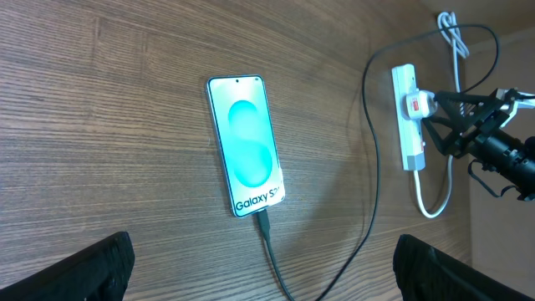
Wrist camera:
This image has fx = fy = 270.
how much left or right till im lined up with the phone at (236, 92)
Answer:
Roughly 3.2 cm to the left.
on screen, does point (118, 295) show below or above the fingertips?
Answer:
Point (118, 295) appears below the fingertips in the shot.
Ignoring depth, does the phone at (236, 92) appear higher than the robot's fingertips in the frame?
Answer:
Yes.
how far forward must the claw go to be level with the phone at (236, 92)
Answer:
21.1 cm more.
